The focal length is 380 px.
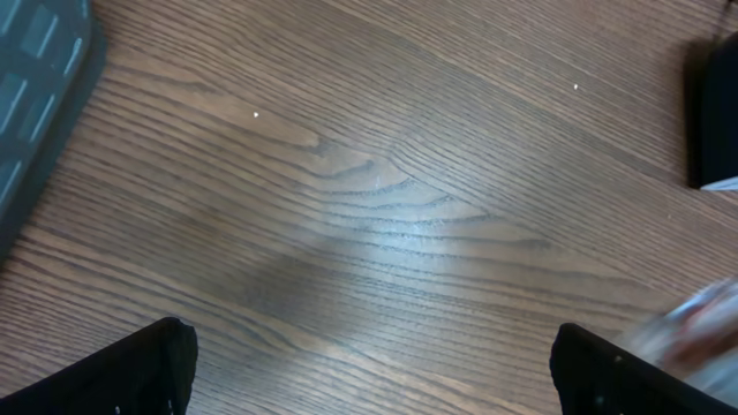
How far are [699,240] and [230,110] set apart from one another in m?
0.377

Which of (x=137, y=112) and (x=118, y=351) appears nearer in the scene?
(x=118, y=351)

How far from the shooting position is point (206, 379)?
0.236 meters

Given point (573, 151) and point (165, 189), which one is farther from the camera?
point (573, 151)

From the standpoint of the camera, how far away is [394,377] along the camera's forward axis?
0.257 meters

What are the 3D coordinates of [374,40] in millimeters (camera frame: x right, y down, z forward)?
(2, -119, 265)

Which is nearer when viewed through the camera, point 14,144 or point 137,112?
point 14,144

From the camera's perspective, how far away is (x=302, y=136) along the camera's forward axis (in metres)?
0.253

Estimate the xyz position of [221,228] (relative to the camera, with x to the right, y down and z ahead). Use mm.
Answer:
(-97, 13, 242)

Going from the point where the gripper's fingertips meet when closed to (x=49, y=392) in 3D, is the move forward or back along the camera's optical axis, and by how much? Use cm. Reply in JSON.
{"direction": "back", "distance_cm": 3.7}

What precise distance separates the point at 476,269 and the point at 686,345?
0.190 m

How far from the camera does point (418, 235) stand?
264 millimetres

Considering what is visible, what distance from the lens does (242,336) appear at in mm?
241

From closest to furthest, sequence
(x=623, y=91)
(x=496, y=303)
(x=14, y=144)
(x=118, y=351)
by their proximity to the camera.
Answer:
(x=118, y=351) → (x=14, y=144) → (x=496, y=303) → (x=623, y=91)

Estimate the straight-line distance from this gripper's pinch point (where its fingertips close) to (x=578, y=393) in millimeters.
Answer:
50

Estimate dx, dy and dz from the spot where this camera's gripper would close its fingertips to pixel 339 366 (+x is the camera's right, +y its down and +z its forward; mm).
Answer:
(-20, 72, 155)

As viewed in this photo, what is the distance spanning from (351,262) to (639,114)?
0.853 feet

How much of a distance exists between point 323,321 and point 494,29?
247mm

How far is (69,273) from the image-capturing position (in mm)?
226

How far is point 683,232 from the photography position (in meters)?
0.301

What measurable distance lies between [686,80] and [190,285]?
414 millimetres

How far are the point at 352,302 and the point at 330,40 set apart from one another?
18.1cm

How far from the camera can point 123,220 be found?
0.232m

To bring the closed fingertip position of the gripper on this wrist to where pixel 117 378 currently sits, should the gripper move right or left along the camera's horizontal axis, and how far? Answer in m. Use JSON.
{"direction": "left", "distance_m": 0.047}

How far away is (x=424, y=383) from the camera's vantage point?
0.853ft

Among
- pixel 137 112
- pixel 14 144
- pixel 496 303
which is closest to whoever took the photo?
pixel 14 144

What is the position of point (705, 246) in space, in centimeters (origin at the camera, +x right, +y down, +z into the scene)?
(27.4, 3.1, 30.4)
